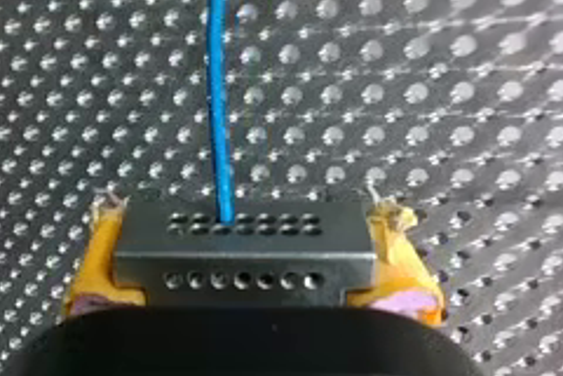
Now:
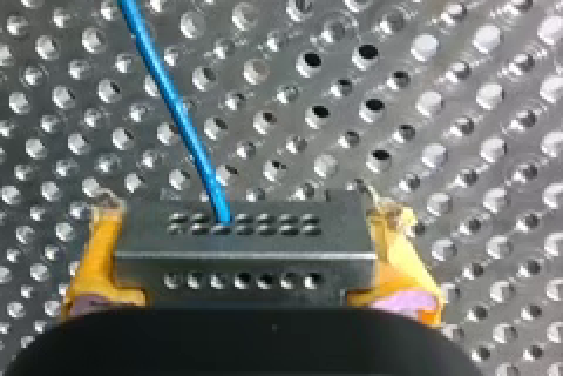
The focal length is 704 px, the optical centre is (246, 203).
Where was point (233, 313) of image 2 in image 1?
on the gripper
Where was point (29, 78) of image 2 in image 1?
out of view
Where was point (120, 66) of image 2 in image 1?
out of view
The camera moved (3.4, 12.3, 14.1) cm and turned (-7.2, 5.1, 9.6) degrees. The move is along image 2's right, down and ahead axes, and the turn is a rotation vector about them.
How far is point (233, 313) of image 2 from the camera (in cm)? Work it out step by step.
Match in image 1: it moves with the camera, so can't triangulate
Depth ≈ 8.8 cm
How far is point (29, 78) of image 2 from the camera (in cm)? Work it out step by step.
Match in image 1: out of view, so can't triangulate
Depth ≈ 31.3 cm
